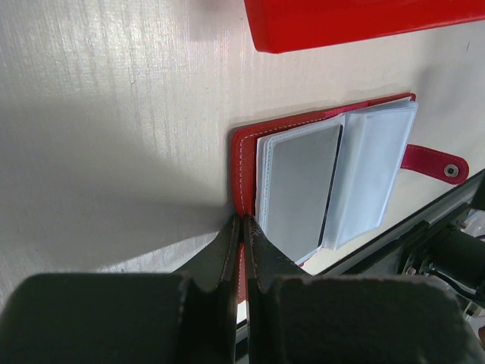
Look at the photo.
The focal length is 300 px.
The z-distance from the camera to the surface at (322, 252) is 9 inches.
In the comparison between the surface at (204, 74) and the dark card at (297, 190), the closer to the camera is the surface at (204, 74).
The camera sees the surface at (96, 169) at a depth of 4 inches.
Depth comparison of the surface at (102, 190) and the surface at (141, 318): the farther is the surface at (102, 190).
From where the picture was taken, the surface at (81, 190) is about 4 inches away.
